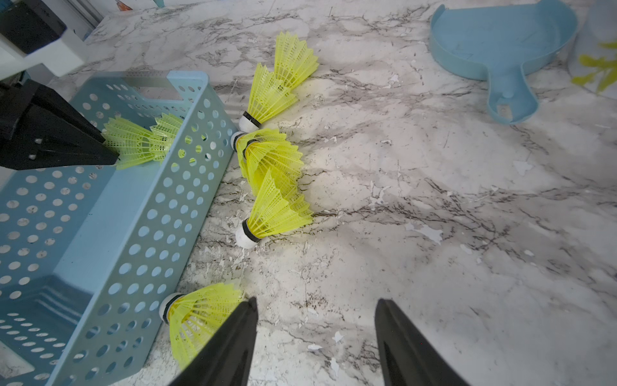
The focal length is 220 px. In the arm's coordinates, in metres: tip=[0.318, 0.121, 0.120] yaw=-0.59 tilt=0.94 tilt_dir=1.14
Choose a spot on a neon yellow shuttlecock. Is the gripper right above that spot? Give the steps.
Neon yellow shuttlecock: pixel (296, 63)
Spot straight below the gripper: (336, 310)
Offset right in the picture: about -0.036 m
Offset up in the picture: about 0.264 m
Picture right, in the arm's axes = (cos(yaw), sin(yaw)) = (cos(-0.59), sin(-0.59)) = (0.831, -0.556)
Picture up, in the arm's axes = (-sin(yaw), cos(yaw)) = (0.556, 0.831)
Move = offset right * picture right + offset up * picture up = -0.036 * (0.831, -0.556) + 0.264 * (0.556, 0.831) = (0.117, 0.239) m
Goal = tip + move = (0.318, 0.121) + (0.117, 0.239) = (0.435, 0.360) m
Length of the move = sqrt(0.117^2 + 0.239^2) = 0.266 m
Lined up (within 0.02 m)? 0.266 >= 0.02, so no
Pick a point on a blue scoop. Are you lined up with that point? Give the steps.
Blue scoop: pixel (493, 44)
Spot straight below the gripper: (336, 310)
Offset right in the picture: about 0.202 m
Offset up in the picture: about 0.269 m
Picture right, in the arm's axes = (cos(yaw), sin(yaw)) = (cos(-0.59), sin(-0.59)) = (0.831, -0.556)
Picture up, in the arm's axes = (-sin(yaw), cos(yaw)) = (0.556, 0.831)
Move = offset right * picture right + offset up * picture up = 0.202 * (0.831, -0.556) + 0.269 * (0.556, 0.831) = (0.317, 0.111) m
Goal = tip + move = (0.318, 0.121) + (0.317, 0.111) = (0.635, 0.232) m
Length of the move = sqrt(0.317^2 + 0.111^2) = 0.336 m
Lined up (within 0.02 m)? 0.336 >= 0.02, so no
